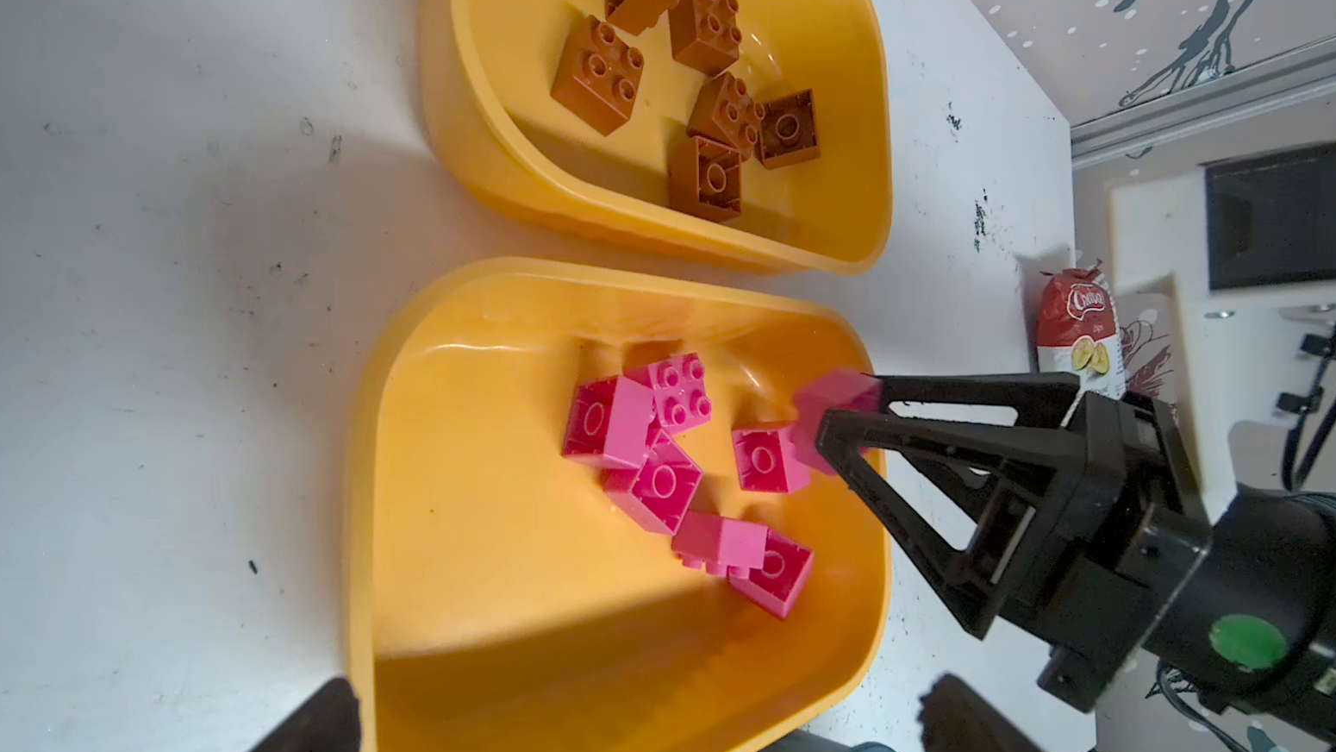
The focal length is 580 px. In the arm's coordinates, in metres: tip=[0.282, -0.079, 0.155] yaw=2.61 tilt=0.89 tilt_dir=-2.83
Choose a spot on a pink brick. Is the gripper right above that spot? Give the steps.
Pink brick: pixel (652, 490)
Going straight down, the gripper lands at: (384, 579)
Offset right in the picture ≈ 0.101 m
Offset up in the picture ≈ 0.027 m
Picture right, in the arm's axes = (cos(yaw), sin(yaw)) = (cos(2.61), sin(2.61)) = (-0.862, 0.507)
Picture up, in the arm's axes = (-sin(yaw), cos(yaw)) = (-0.507, -0.862)
Move = offset right · picture right + offset up · picture up = 0.101 · (-0.862, 0.507) + 0.027 · (-0.507, -0.862) = (-0.101, 0.028) m
Target = tip + move = (0.282, -0.079) + (-0.101, 0.028) = (0.181, -0.051) m
Length of the move = √((-0.101)² + 0.028²) = 0.105 m
Lined up (within 0.02 m)? 0.105 ≥ 0.02, so no
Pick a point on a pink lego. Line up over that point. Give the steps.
Pink lego: pixel (611, 415)
Going straight down, the gripper lands at: (384, 579)
Offset right in the picture ≈ 0.072 m
Offset up in the picture ≈ 0.055 m
Picture right, in the arm's axes = (cos(yaw), sin(yaw)) = (cos(2.61), sin(2.61)) = (-0.862, 0.507)
Picture up, in the arm's axes = (-sin(yaw), cos(yaw)) = (-0.507, -0.862)
Move = offset right · picture right + offset up · picture up = 0.072 · (-0.862, 0.507) + 0.055 · (-0.507, -0.862) = (-0.090, -0.011) m
Target = tip + move = (0.282, -0.079) + (-0.090, -0.011) = (0.192, -0.090) m
Length of the move = √((-0.090)² + (-0.011)²) = 0.091 m
Lined up to begin with (within 0.02 m)? 0.091 ≥ 0.02, so no
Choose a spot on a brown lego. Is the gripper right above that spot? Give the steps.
Brown lego: pixel (600, 70)
Going straight down, the gripper lands at: (384, 579)
Offset right in the picture ≈ 0.069 m
Offset up in the picture ≈ 0.194 m
Picture right, in the arm's axes = (cos(yaw), sin(yaw)) = (cos(2.61), sin(2.61)) = (-0.862, 0.507)
Picture up, in the arm's axes = (-sin(yaw), cos(yaw)) = (-0.507, -0.862)
Move = offset right · picture right + offset up · picture up = 0.069 · (-0.862, 0.507) + 0.194 · (-0.507, -0.862) = (-0.158, -0.132) m
Target = tip + move = (0.282, -0.079) + (-0.158, -0.132) = (0.124, -0.211) m
Length of the move = √((-0.158)² + (-0.132)²) = 0.206 m
Lined up (within 0.02 m)? 0.206 ≥ 0.02, so no
